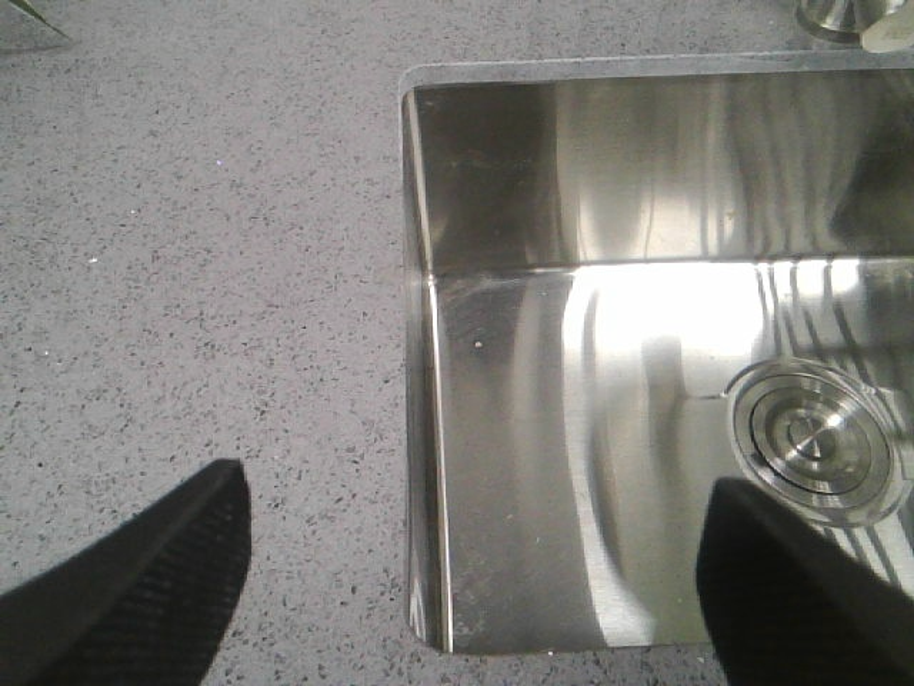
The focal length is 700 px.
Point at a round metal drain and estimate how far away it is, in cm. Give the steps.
Position in the image: (810, 435)
Endpoints: (734, 443), (890, 443)
Span in the image = 890 - 734 = 156 px
Actual span: about 11.3 cm
Distance from the camera = focal length * actual span / span in the image = 700 * 11.3 / 156 = 50.7 cm
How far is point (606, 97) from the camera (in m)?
0.47
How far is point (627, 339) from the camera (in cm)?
56.1
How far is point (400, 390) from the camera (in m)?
0.31
